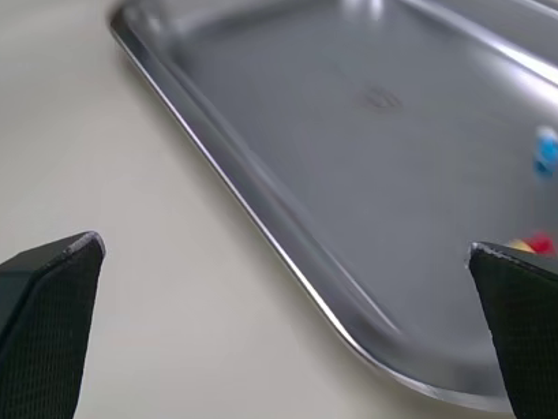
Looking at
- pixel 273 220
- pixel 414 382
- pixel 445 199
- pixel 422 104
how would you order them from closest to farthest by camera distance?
pixel 414 382, pixel 273 220, pixel 445 199, pixel 422 104

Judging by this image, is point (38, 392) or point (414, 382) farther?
point (414, 382)

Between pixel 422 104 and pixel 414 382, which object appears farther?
pixel 422 104

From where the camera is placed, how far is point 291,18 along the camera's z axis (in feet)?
1.108

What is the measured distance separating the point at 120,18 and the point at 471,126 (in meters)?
0.203

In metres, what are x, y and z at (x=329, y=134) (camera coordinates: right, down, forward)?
(0.023, -0.035, 0.251)

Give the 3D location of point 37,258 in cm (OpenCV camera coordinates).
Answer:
(-3.7, 0.7, 7.9)

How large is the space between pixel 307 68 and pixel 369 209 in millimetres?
113

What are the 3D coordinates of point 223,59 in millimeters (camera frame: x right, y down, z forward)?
(-33, -87, 307)

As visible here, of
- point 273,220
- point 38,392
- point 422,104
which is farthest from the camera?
point 422,104

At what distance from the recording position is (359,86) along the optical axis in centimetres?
27.9

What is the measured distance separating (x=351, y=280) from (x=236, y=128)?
0.106m

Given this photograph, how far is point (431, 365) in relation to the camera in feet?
0.469

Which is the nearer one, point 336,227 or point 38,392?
point 38,392

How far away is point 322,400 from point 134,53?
202mm

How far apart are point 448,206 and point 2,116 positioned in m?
0.230

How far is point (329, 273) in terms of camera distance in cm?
17.2

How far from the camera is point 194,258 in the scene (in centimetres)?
19.8

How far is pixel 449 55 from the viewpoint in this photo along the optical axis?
0.297m

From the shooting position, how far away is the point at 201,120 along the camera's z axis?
23.7 cm

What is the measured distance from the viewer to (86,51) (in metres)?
0.320

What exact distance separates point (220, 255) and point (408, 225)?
7.3cm

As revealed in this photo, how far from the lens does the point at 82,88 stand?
29.0 centimetres
